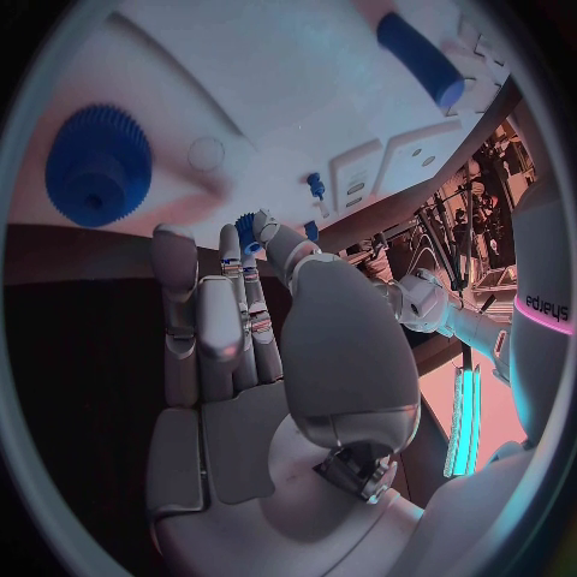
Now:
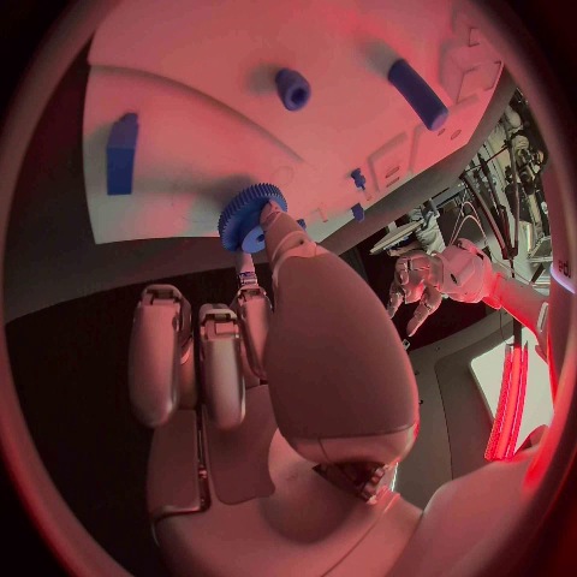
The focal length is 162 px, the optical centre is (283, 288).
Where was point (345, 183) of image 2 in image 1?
[299, 189]
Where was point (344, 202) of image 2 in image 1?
[296, 216]
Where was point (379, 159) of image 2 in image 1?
[344, 166]
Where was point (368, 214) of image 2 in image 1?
[322, 236]
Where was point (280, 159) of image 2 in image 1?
[208, 125]
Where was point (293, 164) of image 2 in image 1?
[229, 139]
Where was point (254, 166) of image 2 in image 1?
[167, 128]
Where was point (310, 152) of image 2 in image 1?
[252, 119]
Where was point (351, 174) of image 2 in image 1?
[307, 179]
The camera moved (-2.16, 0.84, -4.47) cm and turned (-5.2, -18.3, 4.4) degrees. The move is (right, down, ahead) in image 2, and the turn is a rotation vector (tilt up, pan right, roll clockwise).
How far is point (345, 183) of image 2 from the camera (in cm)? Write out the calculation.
Match in image 1: (299, 189)
Lens distortion: too large to triangulate
Depth ~ 18.1 cm
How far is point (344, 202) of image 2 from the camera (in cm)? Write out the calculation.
Match in image 1: (296, 216)
Lens distortion: too large to triangulate
Depth ~ 23.3 cm
